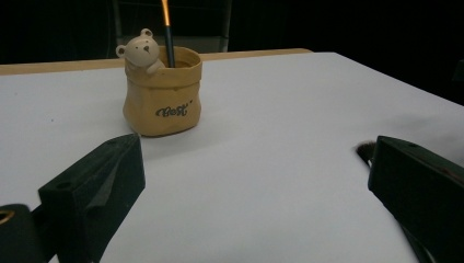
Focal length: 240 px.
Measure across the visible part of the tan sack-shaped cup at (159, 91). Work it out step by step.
Real size ≈ 9.9 cm
Opposite edges: (159, 47), (159, 135)
Size in the image = 135 - 47 = 88 px
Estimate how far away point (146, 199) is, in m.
0.189
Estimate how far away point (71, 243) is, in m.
0.057
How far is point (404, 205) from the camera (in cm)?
7.5
